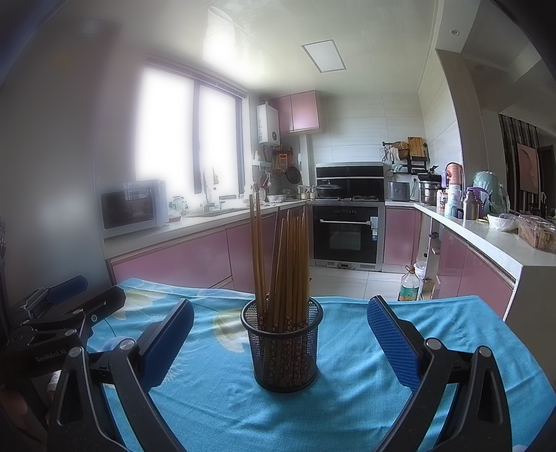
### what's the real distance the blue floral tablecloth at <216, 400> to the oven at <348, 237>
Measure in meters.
Looks like 2.30m.

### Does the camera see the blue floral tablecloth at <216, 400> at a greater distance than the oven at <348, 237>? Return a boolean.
False

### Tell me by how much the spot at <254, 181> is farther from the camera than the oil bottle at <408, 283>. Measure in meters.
Roughly 1.10m.

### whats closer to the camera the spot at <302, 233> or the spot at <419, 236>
It looks like the spot at <302, 233> is nearer.

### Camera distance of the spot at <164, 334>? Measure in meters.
0.08m or so.

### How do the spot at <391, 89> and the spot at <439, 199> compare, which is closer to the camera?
The closer one is the spot at <439, 199>.

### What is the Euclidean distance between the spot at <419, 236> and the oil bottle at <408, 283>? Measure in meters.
Best guess: 0.59m.

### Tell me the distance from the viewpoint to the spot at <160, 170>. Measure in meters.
About 1.51m.

